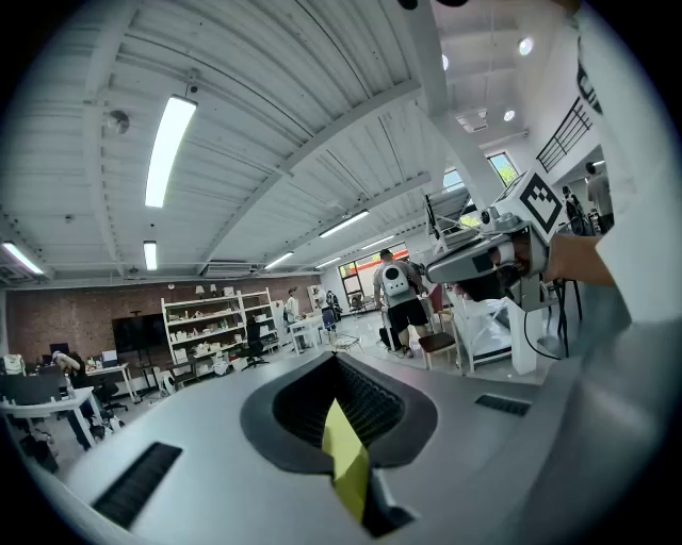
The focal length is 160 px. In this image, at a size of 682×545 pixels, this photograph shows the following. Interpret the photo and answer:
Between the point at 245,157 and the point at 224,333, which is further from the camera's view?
the point at 224,333

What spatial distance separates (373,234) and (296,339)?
3.710 meters

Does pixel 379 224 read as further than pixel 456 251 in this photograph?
Yes

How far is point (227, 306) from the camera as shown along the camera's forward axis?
3.983 metres

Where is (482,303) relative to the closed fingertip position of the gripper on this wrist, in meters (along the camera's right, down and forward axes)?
(1.606, 0.284, 1.301)

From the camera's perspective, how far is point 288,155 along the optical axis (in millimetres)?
1593

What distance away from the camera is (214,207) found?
1.927 metres

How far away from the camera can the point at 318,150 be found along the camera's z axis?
1474 mm

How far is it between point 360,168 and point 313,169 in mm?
718

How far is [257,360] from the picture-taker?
11.630ft

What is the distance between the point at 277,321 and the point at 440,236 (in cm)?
489.8

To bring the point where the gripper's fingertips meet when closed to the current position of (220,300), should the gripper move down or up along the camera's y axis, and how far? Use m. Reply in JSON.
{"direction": "down", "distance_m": 0.670}

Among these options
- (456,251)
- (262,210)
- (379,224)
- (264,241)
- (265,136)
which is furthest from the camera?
(379,224)

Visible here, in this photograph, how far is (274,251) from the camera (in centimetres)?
445.9

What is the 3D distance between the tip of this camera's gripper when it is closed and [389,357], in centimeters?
267.9

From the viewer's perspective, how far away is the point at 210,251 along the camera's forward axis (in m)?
2.893

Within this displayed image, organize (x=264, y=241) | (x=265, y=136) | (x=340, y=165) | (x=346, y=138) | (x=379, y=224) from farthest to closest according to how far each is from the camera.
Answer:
1. (x=379, y=224)
2. (x=264, y=241)
3. (x=340, y=165)
4. (x=346, y=138)
5. (x=265, y=136)

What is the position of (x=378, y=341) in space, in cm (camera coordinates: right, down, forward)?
(86.9, 141.4, 314.4)

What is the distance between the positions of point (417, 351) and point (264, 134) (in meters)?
3.379

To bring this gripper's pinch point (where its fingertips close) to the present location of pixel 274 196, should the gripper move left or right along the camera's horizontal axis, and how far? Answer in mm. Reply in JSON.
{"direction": "left", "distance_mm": 976}

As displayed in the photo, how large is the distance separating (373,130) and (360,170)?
71.9cm

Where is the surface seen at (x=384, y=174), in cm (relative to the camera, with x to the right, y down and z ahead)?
(78.7, -167.8, 237.9)

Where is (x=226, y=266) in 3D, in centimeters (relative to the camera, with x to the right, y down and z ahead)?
(-299.4, -19.2, 383.8)

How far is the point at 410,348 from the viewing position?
219.9cm

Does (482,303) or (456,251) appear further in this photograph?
(482,303)

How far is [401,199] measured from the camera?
135.15 inches

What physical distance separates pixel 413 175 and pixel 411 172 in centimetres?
11.3
